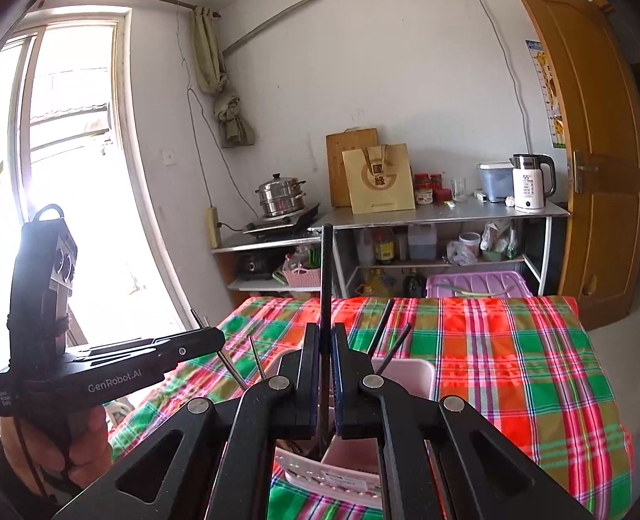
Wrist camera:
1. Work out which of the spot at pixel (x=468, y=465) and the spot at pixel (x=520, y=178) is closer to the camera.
The spot at pixel (x=468, y=465)
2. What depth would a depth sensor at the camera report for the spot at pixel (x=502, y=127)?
1028 mm
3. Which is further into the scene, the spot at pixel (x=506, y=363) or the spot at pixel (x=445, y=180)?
The spot at pixel (x=445, y=180)
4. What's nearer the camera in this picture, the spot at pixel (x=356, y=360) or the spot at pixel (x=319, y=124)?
The spot at pixel (x=356, y=360)
